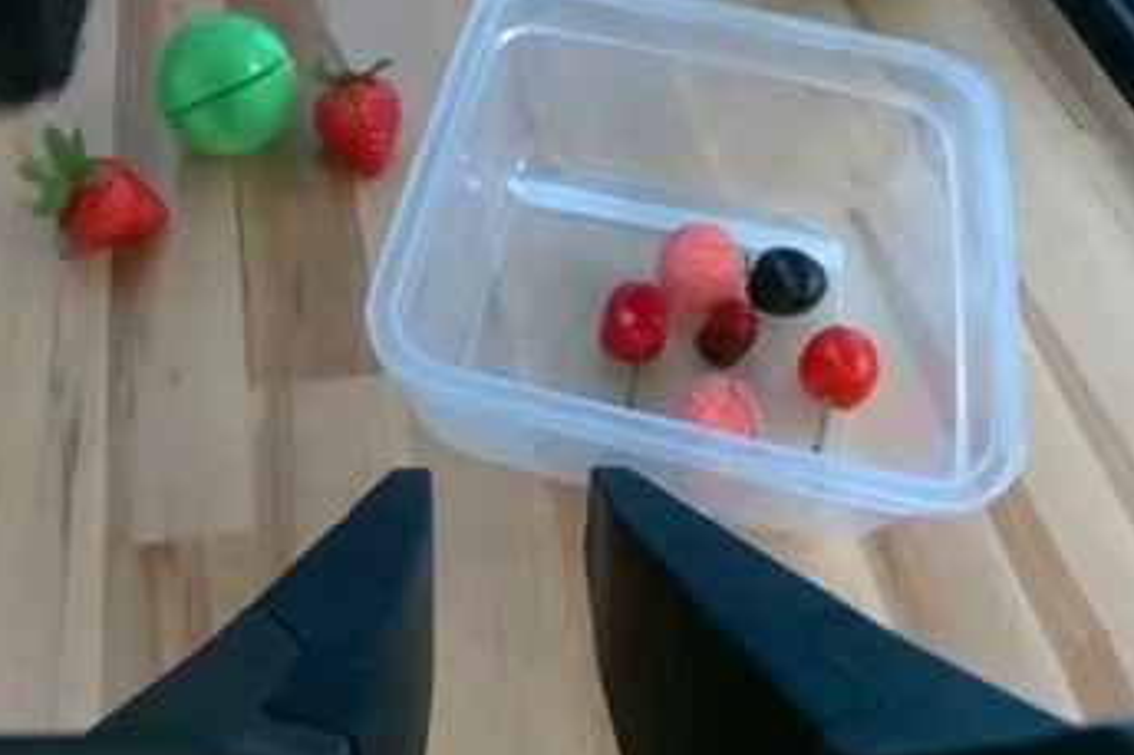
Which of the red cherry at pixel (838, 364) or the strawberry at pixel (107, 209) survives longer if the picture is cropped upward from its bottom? The strawberry
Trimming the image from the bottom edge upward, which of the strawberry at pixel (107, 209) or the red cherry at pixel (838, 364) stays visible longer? The strawberry
